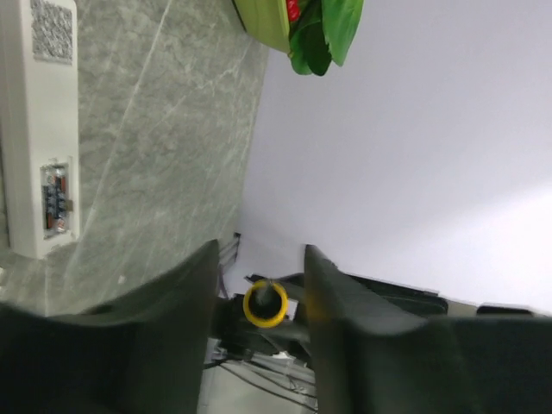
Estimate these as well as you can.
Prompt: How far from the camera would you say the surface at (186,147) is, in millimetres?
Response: about 411 millimetres

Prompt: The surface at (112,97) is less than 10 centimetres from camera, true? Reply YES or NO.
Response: NO

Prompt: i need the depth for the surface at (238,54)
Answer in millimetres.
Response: about 511 millimetres

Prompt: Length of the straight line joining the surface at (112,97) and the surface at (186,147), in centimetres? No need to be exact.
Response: about 15 centimetres

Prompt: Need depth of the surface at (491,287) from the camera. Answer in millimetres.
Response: about 719 millimetres

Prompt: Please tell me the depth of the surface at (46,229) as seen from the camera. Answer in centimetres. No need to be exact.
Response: about 20 centimetres

